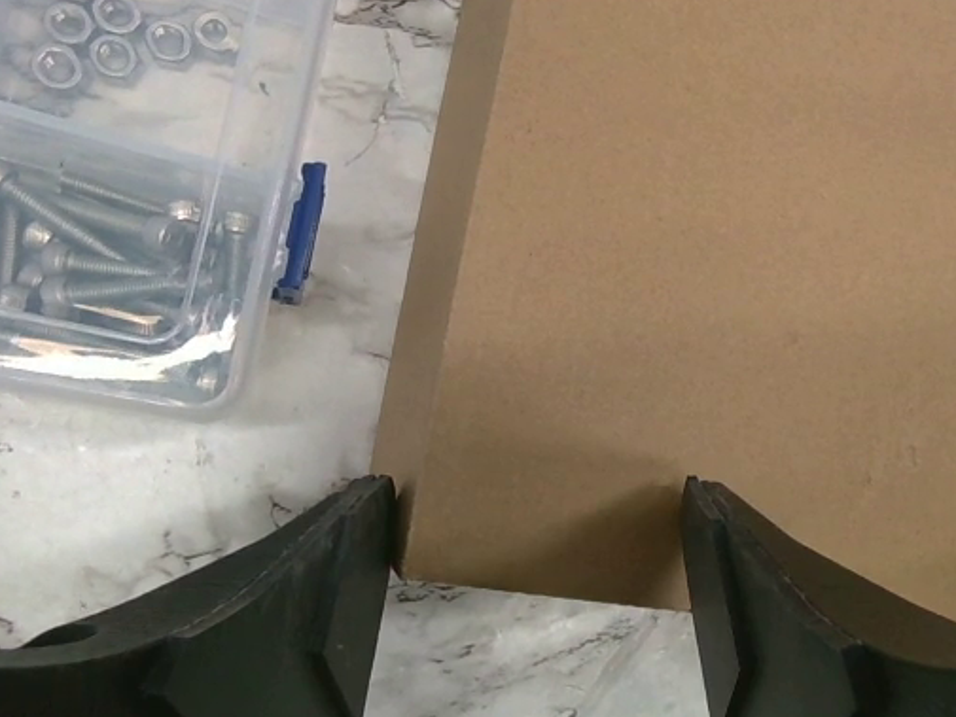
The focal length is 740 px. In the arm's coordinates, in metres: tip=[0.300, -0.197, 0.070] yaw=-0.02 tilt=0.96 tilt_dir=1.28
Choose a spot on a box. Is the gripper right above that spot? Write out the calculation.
Box: pixel (139, 74)
Spot straight below the gripper: (538, 498)
Error right in the picture ≈ -0.082 m
Error up in the picture ≈ 0.096 m
Picture right, in the arm's axes = (cos(yaw), sin(yaw)) = (cos(-0.02), sin(-0.02)) = (1.000, -0.020)
Picture up, in the arm's axes = (-sin(yaw), cos(yaw)) = (0.020, 1.000)
Move = error right × picture right + error up × picture up = -0.082 × (1.000, -0.020) + 0.096 × (0.020, 1.000) = (-0.080, 0.098) m
New position = tip + move = (0.300, -0.197) + (-0.080, 0.098) = (0.220, -0.099) m
Length of the move = √((-0.080)² + 0.098²) = 0.127 m
Lined up (within 0.02 m)? 0.127 ≥ 0.02, so no
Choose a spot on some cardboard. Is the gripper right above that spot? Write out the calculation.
Cardboard: pixel (782, 220)
Spot straight below the gripper: (538, 498)
Error right in the picture ≈ 0.054 m
Error up in the picture ≈ 0.060 m
Picture right, in the arm's axes = (cos(yaw), sin(yaw)) = (cos(-0.02), sin(-0.02)) = (1.000, -0.020)
Picture up, in the arm's axes = (-sin(yaw), cos(yaw)) = (0.020, 1.000)
Move = error right × picture right + error up × picture up = 0.054 × (1.000, -0.020) + 0.060 × (0.020, 1.000) = (0.055, 0.059) m
New position = tip + move = (0.300, -0.197) + (0.055, 0.059) = (0.355, -0.138) m
Length of the move = √(0.055² + 0.059²) = 0.081 m
Lined up (within 0.02 m)? 0.081 ≥ 0.02, so no
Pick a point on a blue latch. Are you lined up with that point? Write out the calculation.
Blue latch: pixel (307, 210)
Spot straight below the gripper: (538, 498)
Error right in the picture ≈ -0.045 m
Error up in the picture ≈ 0.058 m
Picture right, in the arm's axes = (cos(yaw), sin(yaw)) = (cos(-0.02), sin(-0.02)) = (1.000, -0.020)
Picture up, in the arm's axes = (-sin(yaw), cos(yaw)) = (0.020, 1.000)
Move = error right × picture right + error up × picture up = -0.045 × (1.000, -0.020) + 0.058 × (0.020, 1.000) = (-0.044, 0.059) m
New position = tip + move = (0.300, -0.197) + (-0.044, 0.059) = (0.256, -0.138) m
Length of the move = √((-0.044)² + 0.059²) = 0.074 m
Lined up (within 0.02 m)? 0.074 ≥ 0.02, so no
